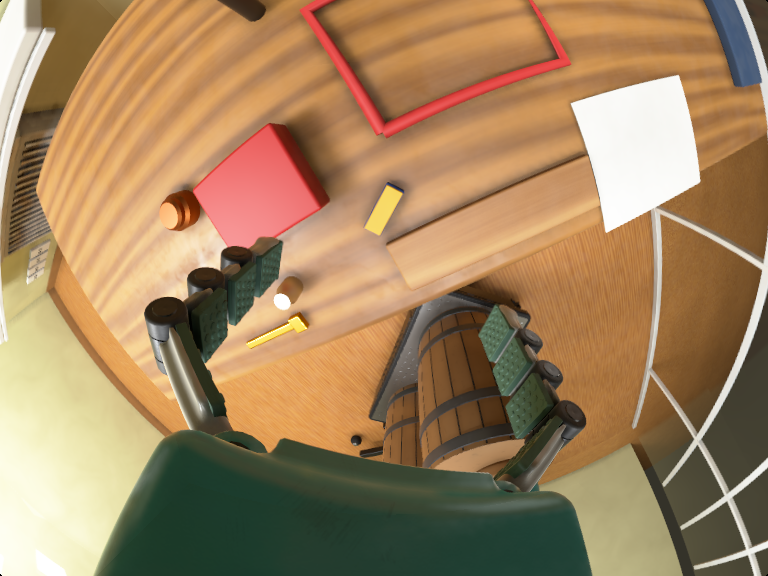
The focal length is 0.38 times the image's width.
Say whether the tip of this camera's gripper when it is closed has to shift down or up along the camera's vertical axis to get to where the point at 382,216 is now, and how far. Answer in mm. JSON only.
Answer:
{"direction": "up", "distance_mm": 81}

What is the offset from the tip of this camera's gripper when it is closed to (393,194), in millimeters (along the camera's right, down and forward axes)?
(8, -102, 152)

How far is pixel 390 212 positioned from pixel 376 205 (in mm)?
17

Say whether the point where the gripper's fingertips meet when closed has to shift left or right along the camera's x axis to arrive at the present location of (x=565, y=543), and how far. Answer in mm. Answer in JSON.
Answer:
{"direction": "right", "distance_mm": 31}

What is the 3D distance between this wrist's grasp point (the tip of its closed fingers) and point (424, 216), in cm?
20.1

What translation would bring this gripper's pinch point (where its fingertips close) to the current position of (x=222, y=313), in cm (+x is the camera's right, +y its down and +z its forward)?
(-6.0, 0.8, -5.8)

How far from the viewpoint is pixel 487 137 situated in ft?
0.911

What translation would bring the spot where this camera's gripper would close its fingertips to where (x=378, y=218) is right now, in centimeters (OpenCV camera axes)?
(-0.8, -7.9, 16.5)

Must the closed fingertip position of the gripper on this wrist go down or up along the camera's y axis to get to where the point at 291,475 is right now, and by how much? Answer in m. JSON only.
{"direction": "down", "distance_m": 0.027}

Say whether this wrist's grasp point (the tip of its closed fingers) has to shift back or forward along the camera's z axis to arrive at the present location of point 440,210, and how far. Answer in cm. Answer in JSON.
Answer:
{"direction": "forward", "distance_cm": 17.2}

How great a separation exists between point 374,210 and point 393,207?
2.1 centimetres

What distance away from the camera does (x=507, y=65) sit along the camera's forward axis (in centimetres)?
23.4

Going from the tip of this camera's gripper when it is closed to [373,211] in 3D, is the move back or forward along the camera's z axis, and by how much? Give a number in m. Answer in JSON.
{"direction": "forward", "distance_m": 0.162}

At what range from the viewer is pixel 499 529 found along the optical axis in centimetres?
3.3

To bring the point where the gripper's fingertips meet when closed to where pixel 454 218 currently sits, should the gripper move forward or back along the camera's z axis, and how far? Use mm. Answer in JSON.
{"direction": "forward", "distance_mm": 164}

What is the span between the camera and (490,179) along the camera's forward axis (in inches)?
11.82

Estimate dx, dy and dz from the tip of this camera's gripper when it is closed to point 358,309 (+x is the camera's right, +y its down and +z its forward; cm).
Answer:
(-3.7, 2.8, 24.1)

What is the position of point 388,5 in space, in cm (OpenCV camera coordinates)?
(0.5, -31.1, 20.9)

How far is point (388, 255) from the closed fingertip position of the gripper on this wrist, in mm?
207

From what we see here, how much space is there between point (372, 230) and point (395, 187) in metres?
0.055
